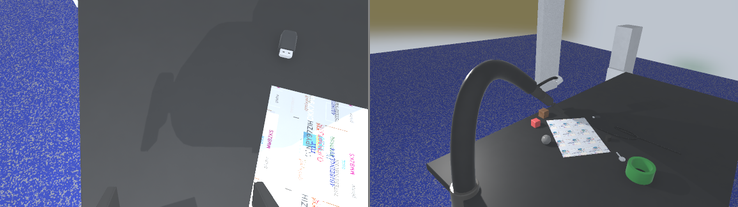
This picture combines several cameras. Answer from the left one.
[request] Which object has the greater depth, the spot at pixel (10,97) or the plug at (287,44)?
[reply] the spot at pixel (10,97)
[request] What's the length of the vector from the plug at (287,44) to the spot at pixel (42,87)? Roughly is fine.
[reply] 117cm or so.
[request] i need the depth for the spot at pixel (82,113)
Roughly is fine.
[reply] 22cm or so.
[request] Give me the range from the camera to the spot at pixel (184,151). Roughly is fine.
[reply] Its depth is about 20cm.
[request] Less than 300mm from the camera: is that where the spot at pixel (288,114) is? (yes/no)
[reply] yes
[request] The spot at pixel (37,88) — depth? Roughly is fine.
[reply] It's 105cm away.
